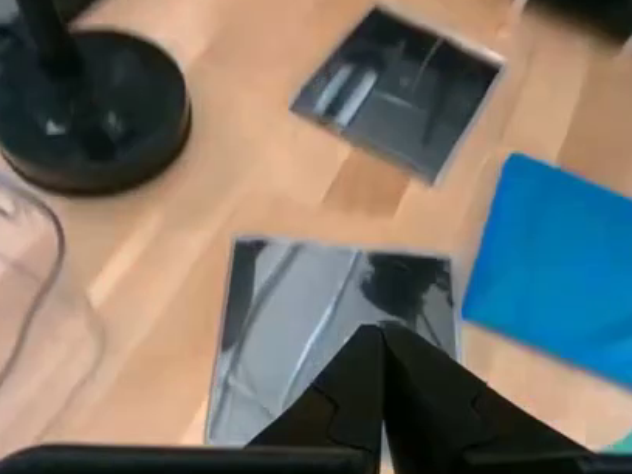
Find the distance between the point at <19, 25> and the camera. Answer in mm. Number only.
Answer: 365
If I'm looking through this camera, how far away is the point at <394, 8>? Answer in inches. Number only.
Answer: 17.9
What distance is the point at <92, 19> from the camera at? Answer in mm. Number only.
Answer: 407
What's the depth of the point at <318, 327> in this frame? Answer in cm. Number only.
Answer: 30.1
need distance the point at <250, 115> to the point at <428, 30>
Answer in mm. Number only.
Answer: 183
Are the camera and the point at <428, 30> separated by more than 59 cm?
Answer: Nope
